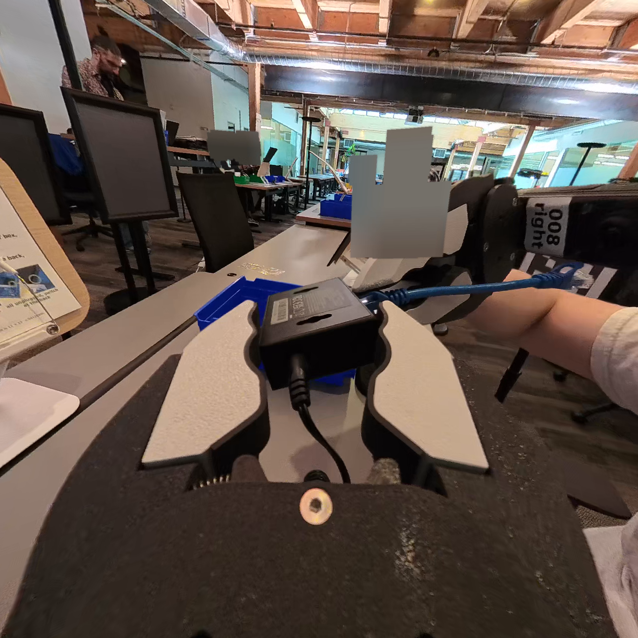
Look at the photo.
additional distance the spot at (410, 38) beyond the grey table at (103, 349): 3611 mm
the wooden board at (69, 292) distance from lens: 360 mm
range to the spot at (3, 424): 355 mm
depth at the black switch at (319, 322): 120 mm
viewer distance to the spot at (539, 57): 4047 mm
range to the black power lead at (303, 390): 104 mm
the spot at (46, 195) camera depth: 831 mm
